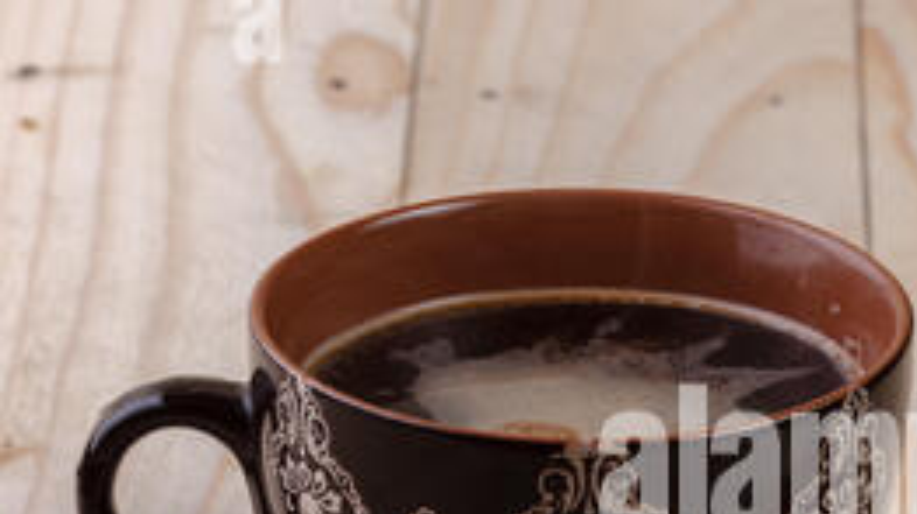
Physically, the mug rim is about 0.112 m in length.
